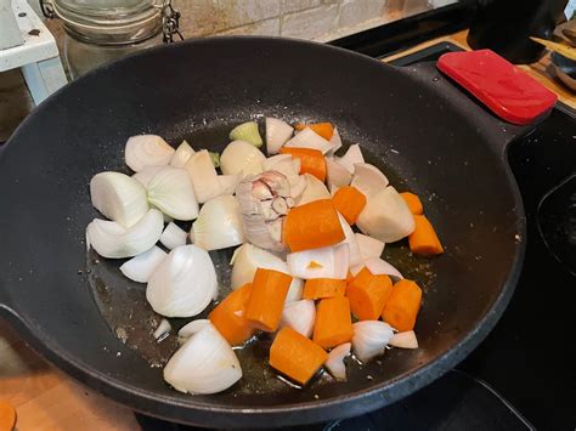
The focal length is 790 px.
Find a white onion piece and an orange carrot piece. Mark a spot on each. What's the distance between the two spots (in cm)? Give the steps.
White onion piece: at (203, 364), depth: about 46.9 cm
Orange carrot piece: at (267, 299), depth: about 49.0 cm
Difference across the image: about 5.2 cm
Depth difference = 49.0 - 46.9 = 2.1 cm
Distance = sqrt(difference across the image^2 + depth difference^2) = sqrt(5.2^2 + 2.1^2) = 5.6 cm
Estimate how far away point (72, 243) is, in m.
0.548
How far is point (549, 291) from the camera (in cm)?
59.9
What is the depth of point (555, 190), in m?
0.645
